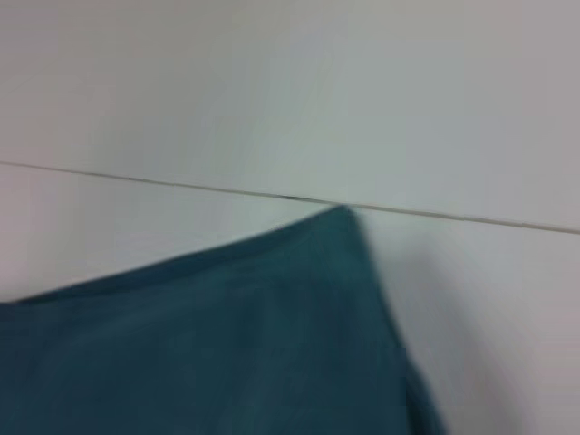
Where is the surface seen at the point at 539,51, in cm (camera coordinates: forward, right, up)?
(39.0, 17.1, 11.8)

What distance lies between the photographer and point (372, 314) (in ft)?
0.928

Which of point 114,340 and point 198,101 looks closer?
point 114,340

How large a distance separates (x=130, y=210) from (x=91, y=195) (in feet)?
0.107

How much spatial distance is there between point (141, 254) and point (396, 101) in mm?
197

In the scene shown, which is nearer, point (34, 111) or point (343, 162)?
point (343, 162)

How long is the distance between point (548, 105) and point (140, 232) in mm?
271

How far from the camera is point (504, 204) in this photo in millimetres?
316

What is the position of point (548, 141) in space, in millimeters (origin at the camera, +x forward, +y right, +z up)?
(340, 155, 48)

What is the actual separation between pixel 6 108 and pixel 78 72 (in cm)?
6.0

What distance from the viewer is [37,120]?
1.355 feet

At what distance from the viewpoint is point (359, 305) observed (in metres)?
0.286

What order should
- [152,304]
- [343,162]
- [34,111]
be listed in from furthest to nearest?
[34,111], [343,162], [152,304]

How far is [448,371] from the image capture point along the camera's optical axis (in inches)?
10.36

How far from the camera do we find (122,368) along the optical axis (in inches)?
11.03

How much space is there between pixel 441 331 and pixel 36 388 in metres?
0.207

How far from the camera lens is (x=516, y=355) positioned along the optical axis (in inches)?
10.38

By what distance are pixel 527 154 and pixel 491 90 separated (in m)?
0.061

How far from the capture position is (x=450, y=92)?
37.6 centimetres

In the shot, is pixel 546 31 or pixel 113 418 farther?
pixel 546 31

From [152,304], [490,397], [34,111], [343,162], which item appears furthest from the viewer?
[34,111]

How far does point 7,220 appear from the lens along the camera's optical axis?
0.356 metres

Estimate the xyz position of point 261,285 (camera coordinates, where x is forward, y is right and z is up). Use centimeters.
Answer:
(30.0, -1.9, -3.6)
